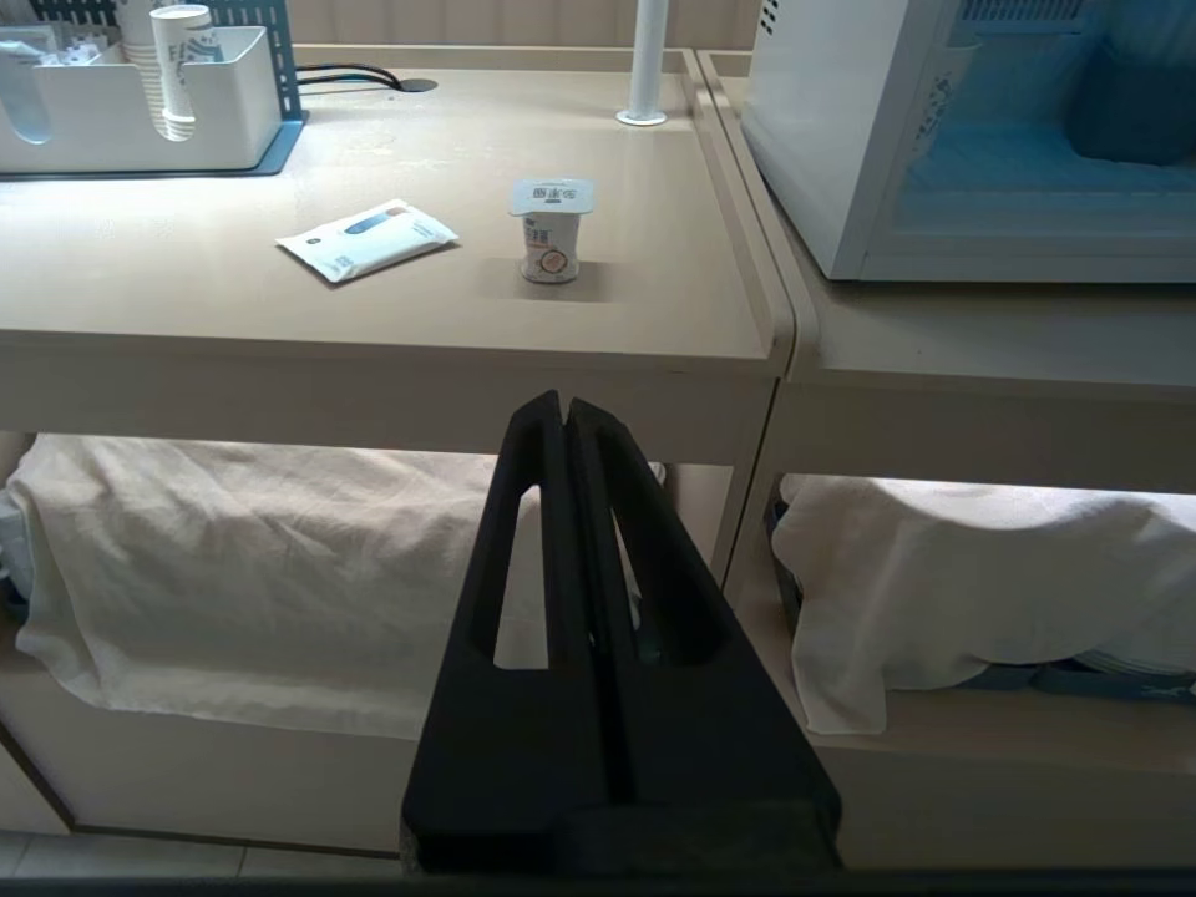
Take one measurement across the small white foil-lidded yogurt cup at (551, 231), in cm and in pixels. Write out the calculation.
Real size: about 7.6 cm
Edge pixels: (551, 180), (551, 282)
Apparent size = 282 - 180 = 102 px
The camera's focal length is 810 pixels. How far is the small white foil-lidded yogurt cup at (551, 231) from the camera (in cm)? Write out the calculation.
Distance from the camera = focal length * real size / apparent size = 810 * 7.6 / 102 = 60.4 cm
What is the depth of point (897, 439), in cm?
58.4
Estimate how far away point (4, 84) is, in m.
0.758
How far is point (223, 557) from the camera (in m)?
0.909
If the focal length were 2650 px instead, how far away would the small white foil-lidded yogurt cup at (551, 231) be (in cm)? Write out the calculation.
Distance from the camera = focal length * real size / apparent size = 2650 * 7.6 / 102 = 197.5 cm
